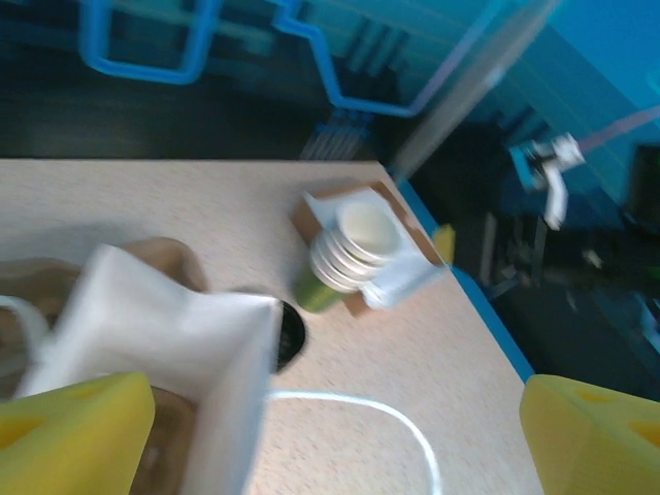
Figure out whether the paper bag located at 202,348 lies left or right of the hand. Left.
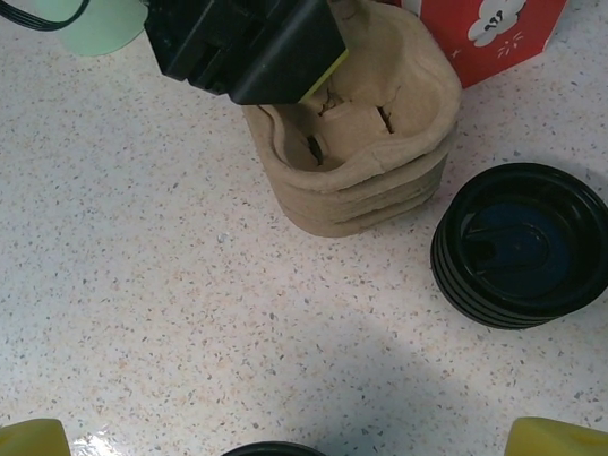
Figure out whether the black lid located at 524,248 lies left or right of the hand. Right.
